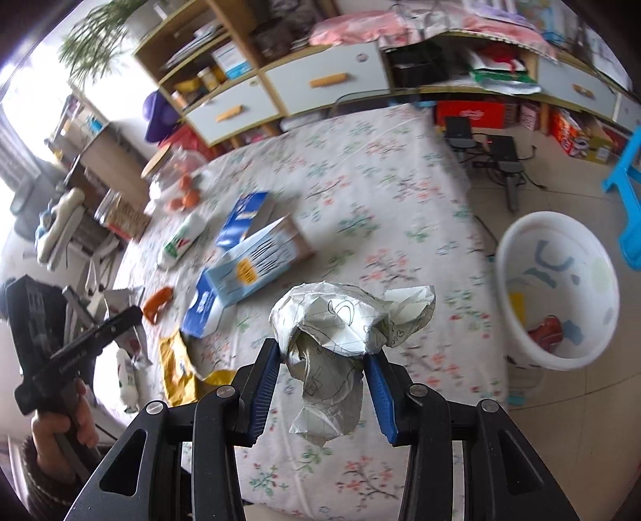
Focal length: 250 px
the depth at the crumpled paper wad located at <341, 321> in m? Format: JSON

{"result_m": 0.103}

Give me the depth of the surface at <352, 244>. [m] Format: JSON

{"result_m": 0.268}

Which is farther out, the surface at <391, 81> or the surface at <425, 362>? Format: JSON

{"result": "surface at <391, 81>"}

Give an estimate of the distance between the surface at <174, 93> and the crumpled paper wad located at <341, 321>. [m] Format: JSON

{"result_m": 1.071}

How far from the surface at <352, 244> is the surface at <258, 97> in m? Format: JSON

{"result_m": 0.772}

the surface at <291, 309> or the surface at <174, 93> nearer to camera
Format: JSON

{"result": "surface at <291, 309>"}

Could you estimate how far the surface at <368, 73> is from the camera in m? Format: JSON

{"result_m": 0.549}

